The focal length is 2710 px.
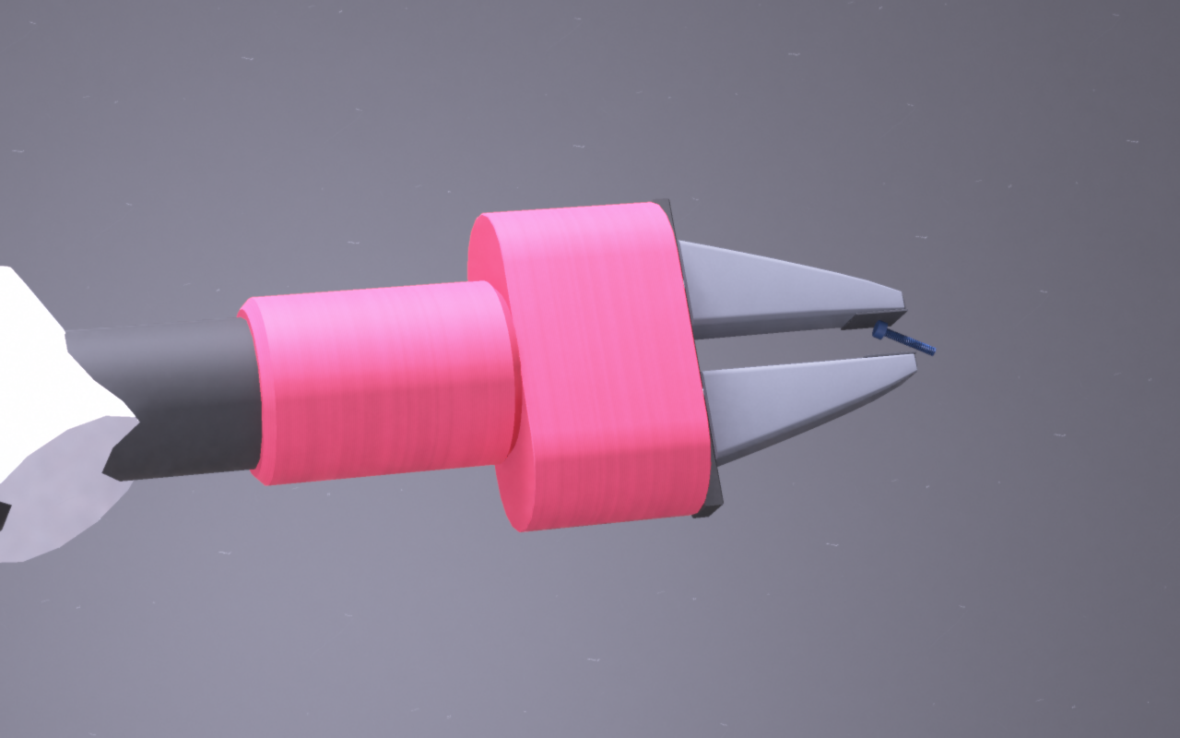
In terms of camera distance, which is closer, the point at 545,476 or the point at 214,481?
the point at 545,476

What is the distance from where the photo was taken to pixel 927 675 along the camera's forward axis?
171.6 centimetres

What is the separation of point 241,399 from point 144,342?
3.2 cm

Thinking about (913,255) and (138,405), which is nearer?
(138,405)

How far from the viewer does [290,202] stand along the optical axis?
188.3 centimetres

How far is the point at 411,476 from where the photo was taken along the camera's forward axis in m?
1.779

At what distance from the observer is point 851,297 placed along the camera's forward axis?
83.2cm

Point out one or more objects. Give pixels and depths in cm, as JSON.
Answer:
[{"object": "bolt", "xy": [883, 331], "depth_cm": 83.7}]

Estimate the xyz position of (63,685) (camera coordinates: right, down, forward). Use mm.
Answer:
(-330, 198, 1700)

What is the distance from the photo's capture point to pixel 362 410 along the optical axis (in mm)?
766

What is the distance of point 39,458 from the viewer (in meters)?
0.730

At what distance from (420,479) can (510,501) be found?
0.977 m

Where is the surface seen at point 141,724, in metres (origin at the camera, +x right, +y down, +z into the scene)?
(-0.279, 0.221, 1.688)

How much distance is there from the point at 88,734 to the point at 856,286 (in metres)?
0.971

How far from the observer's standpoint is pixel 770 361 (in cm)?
182.8

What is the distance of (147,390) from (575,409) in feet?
0.400

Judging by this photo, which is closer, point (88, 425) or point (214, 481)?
point (88, 425)

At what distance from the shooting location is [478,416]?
77.7 centimetres
